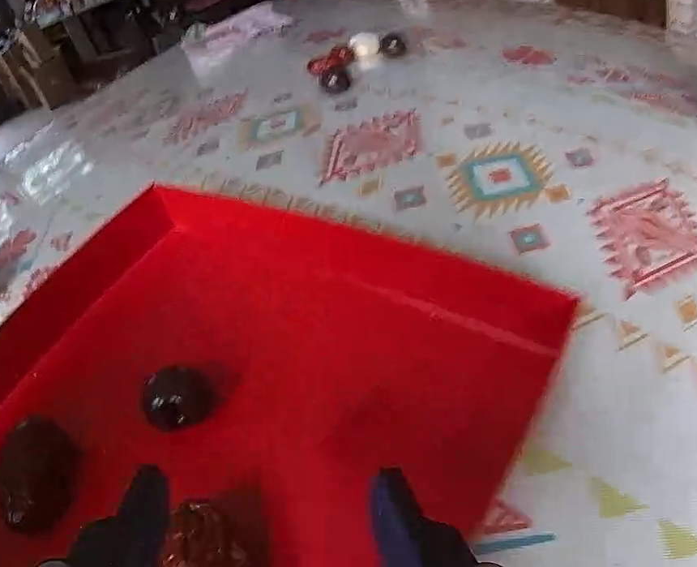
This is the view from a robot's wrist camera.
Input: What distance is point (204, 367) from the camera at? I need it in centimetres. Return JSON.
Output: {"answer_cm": 20.7}
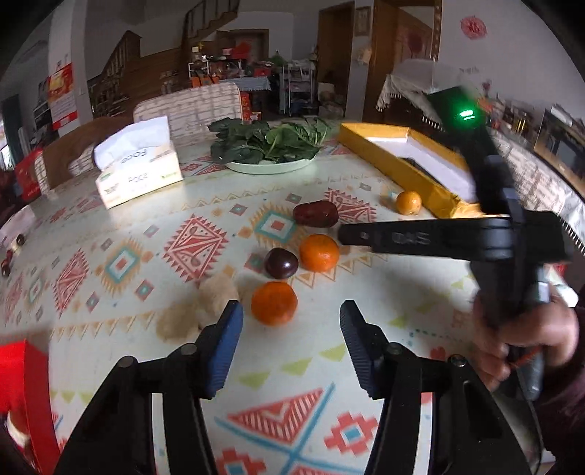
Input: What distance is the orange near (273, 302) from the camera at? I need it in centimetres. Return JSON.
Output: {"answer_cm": 14.9}
